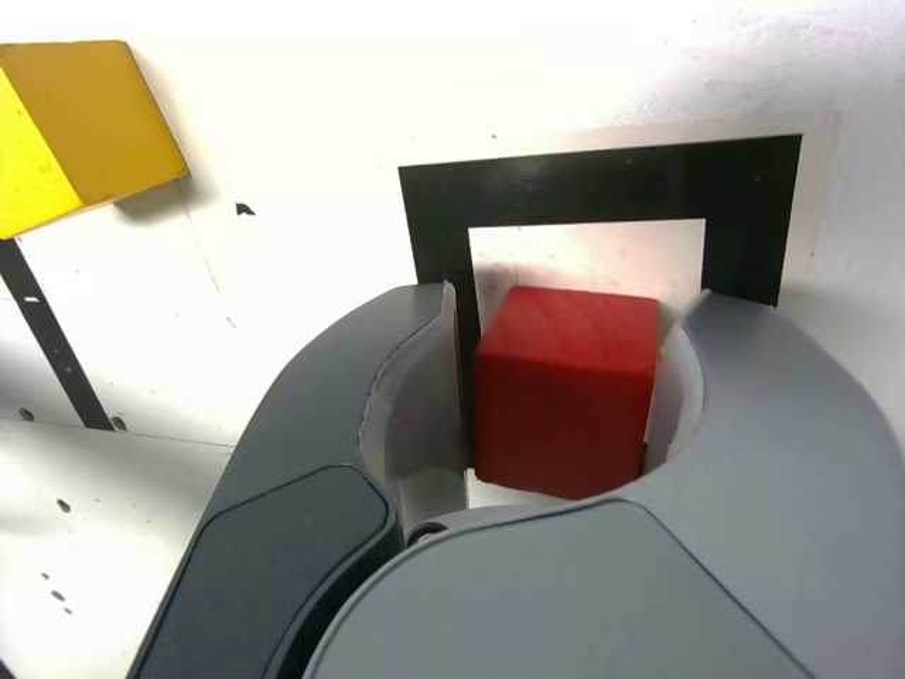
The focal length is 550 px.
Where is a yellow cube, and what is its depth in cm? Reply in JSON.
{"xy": [86, 140], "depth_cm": 14.6}
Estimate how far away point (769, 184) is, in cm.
12.7
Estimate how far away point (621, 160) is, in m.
0.135
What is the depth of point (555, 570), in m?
0.056
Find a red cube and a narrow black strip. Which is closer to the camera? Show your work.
Red cube: at (567, 357), depth ≈ 12.4 cm
Narrow black strip: at (86, 410), depth ≈ 26.0 cm
Comparison: 12.4 < 26.0
Answer: red cube
